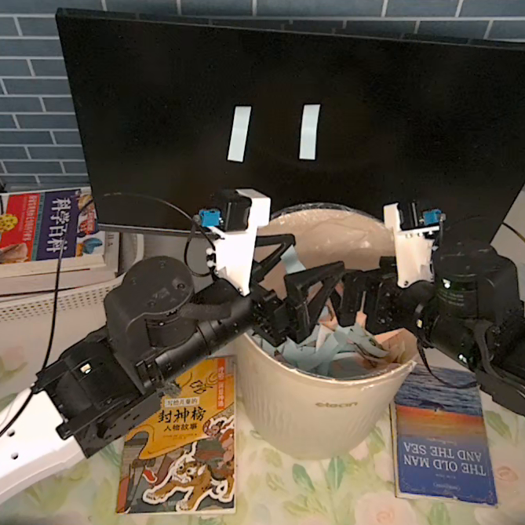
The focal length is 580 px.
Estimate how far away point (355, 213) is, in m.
0.79
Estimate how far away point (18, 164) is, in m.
1.21
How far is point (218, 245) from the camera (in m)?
0.51
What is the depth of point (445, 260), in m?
0.53
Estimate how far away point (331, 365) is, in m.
0.81
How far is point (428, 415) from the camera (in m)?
0.90
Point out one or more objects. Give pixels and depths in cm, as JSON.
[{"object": "blue sea cover book", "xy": [441, 450], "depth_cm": 86.4}]
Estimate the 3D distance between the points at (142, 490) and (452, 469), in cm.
45.4
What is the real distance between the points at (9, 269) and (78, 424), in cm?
58.5
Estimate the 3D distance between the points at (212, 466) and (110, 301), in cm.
48.9
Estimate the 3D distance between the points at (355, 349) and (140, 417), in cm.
43.3
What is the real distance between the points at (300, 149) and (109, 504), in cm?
56.9
